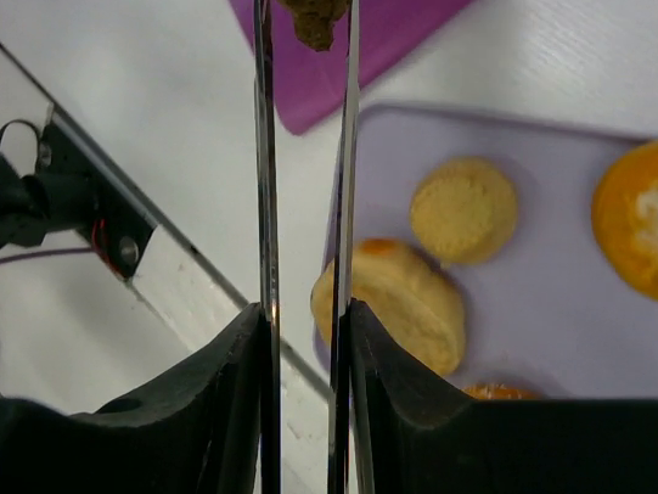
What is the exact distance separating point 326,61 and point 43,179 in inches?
12.17

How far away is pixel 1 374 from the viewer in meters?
0.74

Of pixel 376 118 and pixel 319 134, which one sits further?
pixel 319 134

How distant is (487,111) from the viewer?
0.30 metres

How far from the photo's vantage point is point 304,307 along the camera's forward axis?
0.40m

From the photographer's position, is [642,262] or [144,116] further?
[144,116]

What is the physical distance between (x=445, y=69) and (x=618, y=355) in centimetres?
20.5

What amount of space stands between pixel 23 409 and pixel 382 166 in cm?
32.1

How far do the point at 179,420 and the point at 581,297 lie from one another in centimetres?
28.7

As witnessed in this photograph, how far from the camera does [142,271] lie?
0.50 meters

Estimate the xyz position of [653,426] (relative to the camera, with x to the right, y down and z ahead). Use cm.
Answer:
(2.2, 1.2, 3.2)

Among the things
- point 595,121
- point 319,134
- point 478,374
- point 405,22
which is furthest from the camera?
point 319,134

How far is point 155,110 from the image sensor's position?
451mm

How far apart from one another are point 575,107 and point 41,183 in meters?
0.46

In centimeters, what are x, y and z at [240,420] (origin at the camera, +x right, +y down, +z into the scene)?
(-1.7, 3.2, 8.9)

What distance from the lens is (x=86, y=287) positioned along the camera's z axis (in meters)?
0.58

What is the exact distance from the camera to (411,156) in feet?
1.08

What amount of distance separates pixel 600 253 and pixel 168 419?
11.21 inches

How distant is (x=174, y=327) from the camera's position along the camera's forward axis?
0.49 metres

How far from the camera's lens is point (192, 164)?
0.44 m

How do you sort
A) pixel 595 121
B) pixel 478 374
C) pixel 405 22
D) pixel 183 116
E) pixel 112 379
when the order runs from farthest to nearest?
1. pixel 112 379
2. pixel 183 116
3. pixel 478 374
4. pixel 405 22
5. pixel 595 121

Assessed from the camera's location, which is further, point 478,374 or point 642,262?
point 478,374

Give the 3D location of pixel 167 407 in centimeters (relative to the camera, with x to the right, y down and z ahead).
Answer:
(-2.4, 2.4, 7.0)
